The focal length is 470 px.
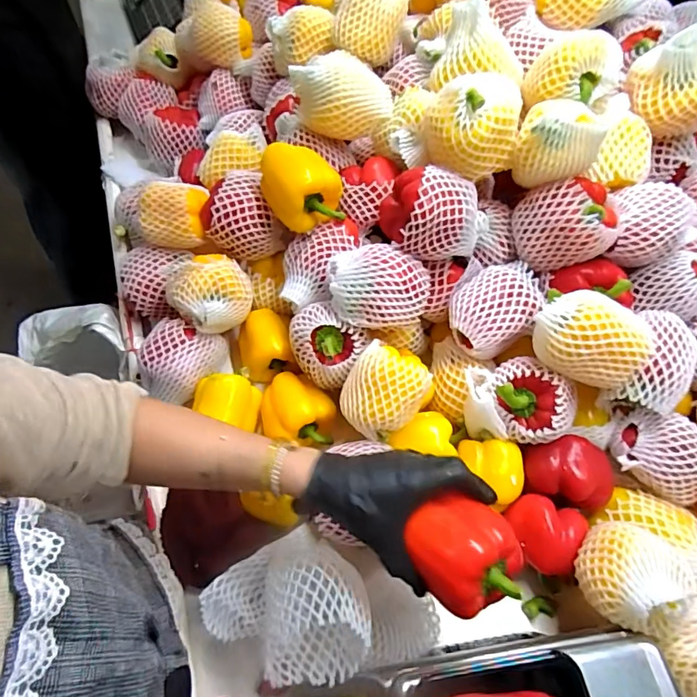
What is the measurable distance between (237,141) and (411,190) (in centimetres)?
29.0

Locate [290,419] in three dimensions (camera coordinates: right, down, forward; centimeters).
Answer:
(-6.7, 8.2, 53.9)

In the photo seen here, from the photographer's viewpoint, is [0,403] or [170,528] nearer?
[0,403]

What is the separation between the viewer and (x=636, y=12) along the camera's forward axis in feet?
2.42

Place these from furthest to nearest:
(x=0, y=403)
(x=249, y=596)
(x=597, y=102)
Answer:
(x=597, y=102) > (x=249, y=596) > (x=0, y=403)

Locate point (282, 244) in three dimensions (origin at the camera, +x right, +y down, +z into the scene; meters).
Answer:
(-0.089, -0.139, 0.625)

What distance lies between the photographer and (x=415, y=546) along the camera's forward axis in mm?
356

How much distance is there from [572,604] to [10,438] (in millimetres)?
543

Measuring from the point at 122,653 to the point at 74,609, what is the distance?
0.06m

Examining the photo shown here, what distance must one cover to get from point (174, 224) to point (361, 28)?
1.186 feet

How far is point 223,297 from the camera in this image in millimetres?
566

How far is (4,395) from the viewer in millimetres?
281

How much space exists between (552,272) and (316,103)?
35.1 centimetres

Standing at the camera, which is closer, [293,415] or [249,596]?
[249,596]

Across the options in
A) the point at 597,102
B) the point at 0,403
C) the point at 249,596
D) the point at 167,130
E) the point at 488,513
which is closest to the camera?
the point at 0,403

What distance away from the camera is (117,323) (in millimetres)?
665

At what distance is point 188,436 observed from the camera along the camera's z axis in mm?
390

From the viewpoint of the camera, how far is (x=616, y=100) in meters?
0.54

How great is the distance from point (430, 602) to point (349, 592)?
11.2cm

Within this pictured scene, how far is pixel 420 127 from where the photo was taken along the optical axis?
557 mm

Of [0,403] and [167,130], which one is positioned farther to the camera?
[167,130]

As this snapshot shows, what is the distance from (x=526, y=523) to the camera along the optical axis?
495 mm

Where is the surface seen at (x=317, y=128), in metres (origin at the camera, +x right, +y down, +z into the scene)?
(-0.039, -0.280, 0.593)
